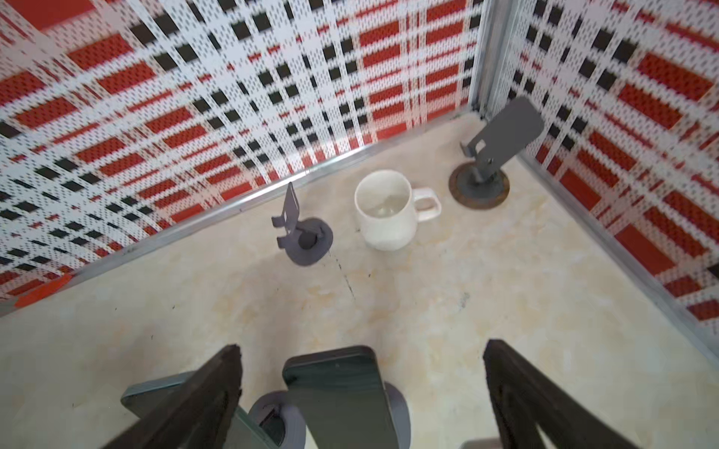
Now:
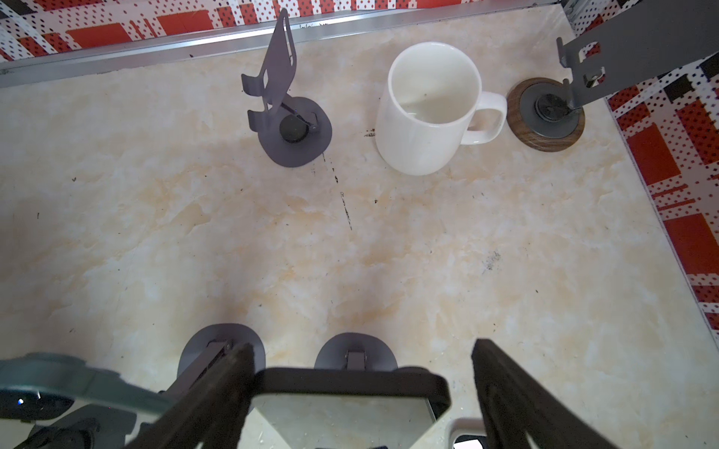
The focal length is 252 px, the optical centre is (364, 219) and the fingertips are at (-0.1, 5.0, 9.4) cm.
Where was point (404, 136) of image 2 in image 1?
[374, 229]
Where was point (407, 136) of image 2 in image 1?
[376, 228]
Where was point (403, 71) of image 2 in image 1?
[363, 192]
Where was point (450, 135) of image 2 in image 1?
[404, 220]
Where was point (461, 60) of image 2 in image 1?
[396, 176]
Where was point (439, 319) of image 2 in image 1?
[432, 356]
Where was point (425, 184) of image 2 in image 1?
[403, 254]
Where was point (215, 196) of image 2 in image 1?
[261, 298]
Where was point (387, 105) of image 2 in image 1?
[358, 213]
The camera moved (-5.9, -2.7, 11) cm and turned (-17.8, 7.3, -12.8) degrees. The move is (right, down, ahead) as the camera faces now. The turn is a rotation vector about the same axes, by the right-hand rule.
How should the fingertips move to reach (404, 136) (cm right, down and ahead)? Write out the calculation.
Match in image 1: (374, 229)
Lens distortion: small
Without the rotation = (374, 229) rotated by (17.8, -7.3, 12.8) degrees = (348, 148)
Disparity in x = 348 - 404 = -56 px
Pixels from centre = 348 - 364 = -16 px
Depth = (focal length · move right - pixels from centre · move ahead) / disparity = (252 · (-5.9) - (-16) · 11) / (-56) = (-1486.8 - (-176)) / (-56) = -1310.8 / (-56) = 23.4 cm
Right of the camera ≈ 3.7 cm
Down from the camera ≈ -7.2 cm
Offset = (right, down, depth) - fingertips = (3.7, -7.2, 23.4) - (-0.1, 5.0, 9.4) = (3.8, -12.2, 14.0) cm
Between the fingers? no
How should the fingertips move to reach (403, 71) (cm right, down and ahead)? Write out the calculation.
Match in image 1: (363, 192)
Lens distortion: small
Without the rotation = (363, 192) rotated by (17.8, -7.3, 12.8) degrees = (345, 104)
Disparity in x = 345 - 403 = -58 px
Pixels from centre = 345 - 364 = -19 px
Depth = (focal length · move right - pixels from centre · move ahead) / disparity = (252 · (-5.9) - (-19) · 11) / (-58) = (-1486.8 - (-209)) / (-58) = -1277.8 / (-58) = 22.0 cm
Right of the camera ≈ 3.5 cm
Down from the camera ≈ -12.1 cm
Offset = (right, down, depth) - fingertips = (3.5, -12.1, 22.0) - (-0.1, 5.0, 9.4) = (3.6, -17.1, 12.6) cm
Between the fingers? no
